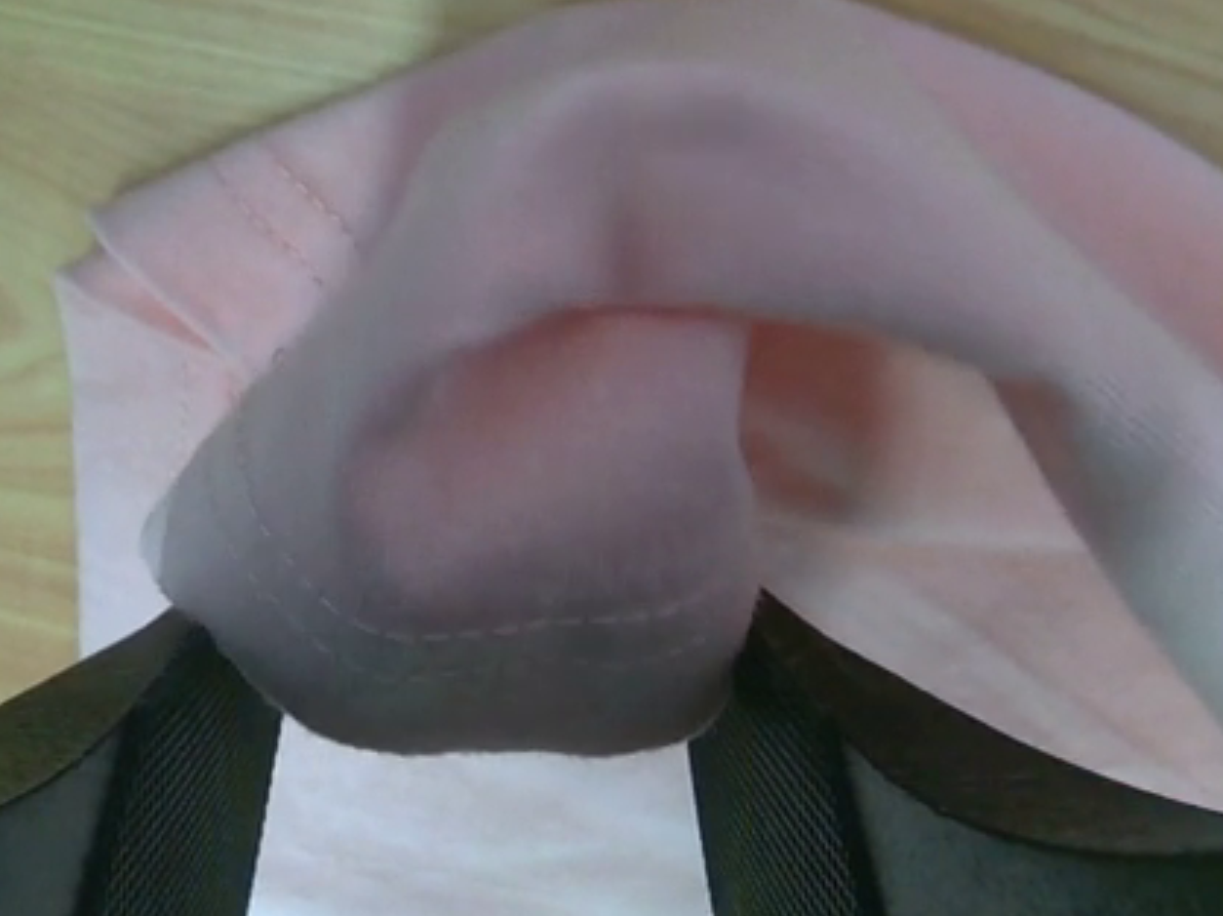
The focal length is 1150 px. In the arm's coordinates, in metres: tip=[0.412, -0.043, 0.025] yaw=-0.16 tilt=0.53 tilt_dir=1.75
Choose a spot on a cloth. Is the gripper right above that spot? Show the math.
Cloth: pixel (668, 302)
Spot straight below the gripper: (482, 583)
Error right in the image ≈ 0.023 m
Error up in the image ≈ 0.042 m
Image right, in the arm's axes = (cos(yaw), sin(yaw)) = (cos(-0.16), sin(-0.16)) = (0.987, -0.159)
Image up, in the arm's axes = (-sin(yaw), cos(yaw)) = (0.159, 0.987)
Move = error right * image right + error up * image up = 0.023 * (0.987, -0.159) + 0.042 * (0.159, 0.987) = (0.029, 0.038) m
Target = tip + move = (0.412, -0.043) + (0.029, 0.038) = (0.441, -0.005) m
Distance to move = sqrt(0.029^2 + 0.038^2) = 0.048 m
Lined up (within 0.02 m)? 0.048 >= 0.02, so no
